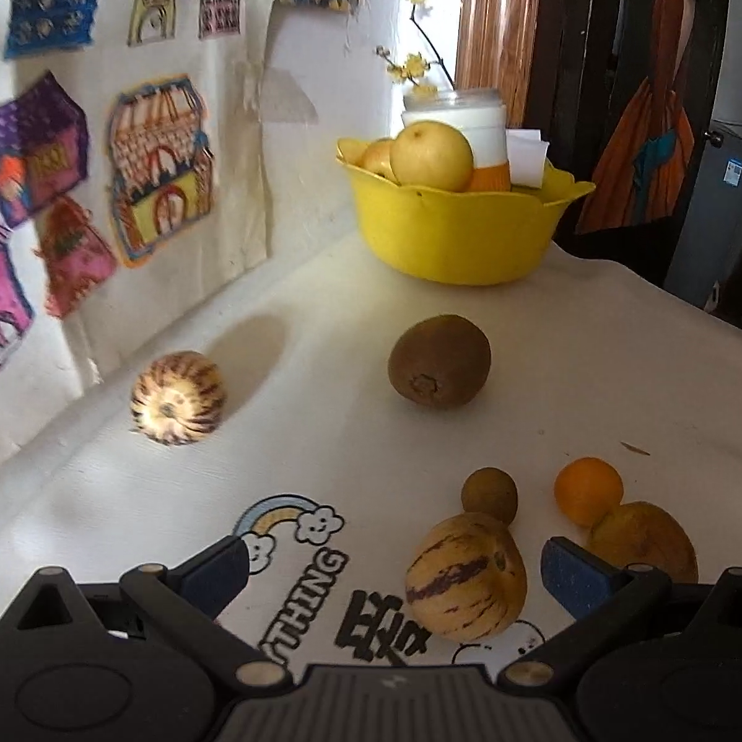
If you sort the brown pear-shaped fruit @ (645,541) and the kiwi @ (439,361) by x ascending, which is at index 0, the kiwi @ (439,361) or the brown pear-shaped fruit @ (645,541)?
The kiwi.
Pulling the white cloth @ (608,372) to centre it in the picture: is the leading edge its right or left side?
Left.
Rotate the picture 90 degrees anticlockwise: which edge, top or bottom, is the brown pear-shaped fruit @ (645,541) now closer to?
Top.
